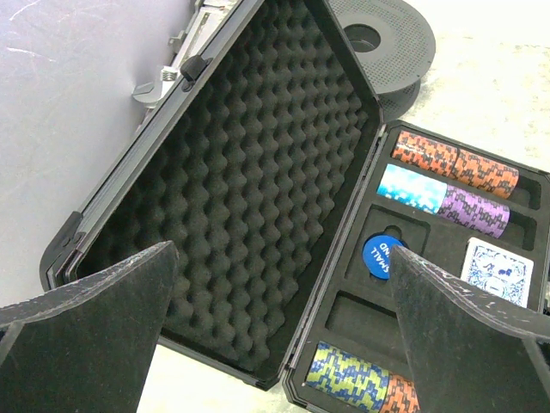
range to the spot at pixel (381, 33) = 0.492 meters
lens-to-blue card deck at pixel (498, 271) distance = 0.355 meters
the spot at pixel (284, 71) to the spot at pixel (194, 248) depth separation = 0.061 meters
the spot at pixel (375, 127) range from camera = 0.437 meters
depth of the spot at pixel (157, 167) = 0.258 meters
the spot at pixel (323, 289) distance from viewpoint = 0.361 meters
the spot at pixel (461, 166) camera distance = 0.400 meters
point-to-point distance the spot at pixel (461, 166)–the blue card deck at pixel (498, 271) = 0.119 meters
